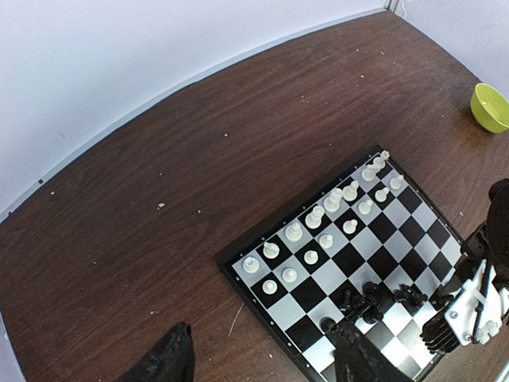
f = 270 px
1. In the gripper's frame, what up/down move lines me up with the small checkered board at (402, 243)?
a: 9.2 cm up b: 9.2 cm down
b
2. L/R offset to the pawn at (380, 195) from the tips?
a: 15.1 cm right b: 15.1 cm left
a
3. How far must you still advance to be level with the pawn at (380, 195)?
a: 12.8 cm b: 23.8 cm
b
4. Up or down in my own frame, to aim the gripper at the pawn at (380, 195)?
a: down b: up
a
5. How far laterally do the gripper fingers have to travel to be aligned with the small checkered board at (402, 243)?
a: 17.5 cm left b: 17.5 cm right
b
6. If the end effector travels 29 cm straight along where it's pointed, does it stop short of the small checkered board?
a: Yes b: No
b
